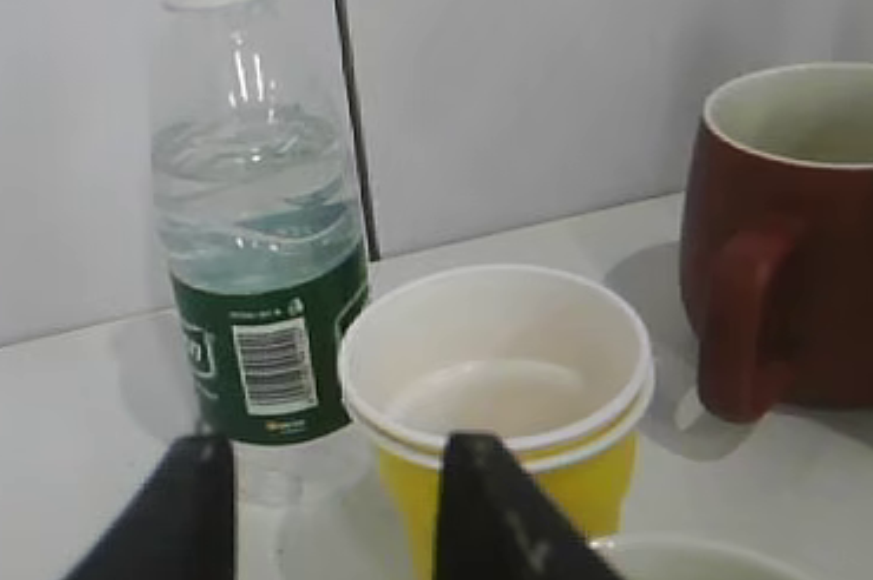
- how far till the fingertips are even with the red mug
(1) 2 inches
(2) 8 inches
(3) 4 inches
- 2
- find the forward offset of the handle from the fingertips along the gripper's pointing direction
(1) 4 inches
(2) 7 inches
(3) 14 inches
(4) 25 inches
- 2
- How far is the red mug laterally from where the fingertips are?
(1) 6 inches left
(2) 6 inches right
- 2
